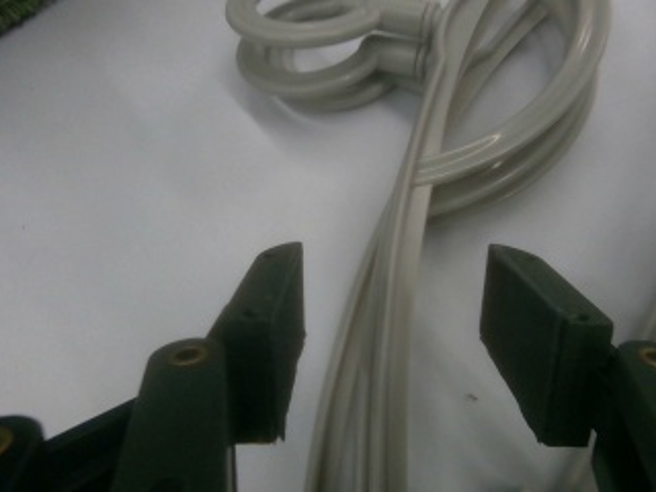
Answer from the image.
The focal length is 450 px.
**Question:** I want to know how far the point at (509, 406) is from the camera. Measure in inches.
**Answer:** 5.3 inches.

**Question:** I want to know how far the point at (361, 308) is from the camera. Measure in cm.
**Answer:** 14.6 centimetres.

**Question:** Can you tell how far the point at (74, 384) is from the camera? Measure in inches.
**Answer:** 6.5 inches.

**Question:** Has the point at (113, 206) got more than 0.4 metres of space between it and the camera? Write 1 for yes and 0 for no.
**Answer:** 0

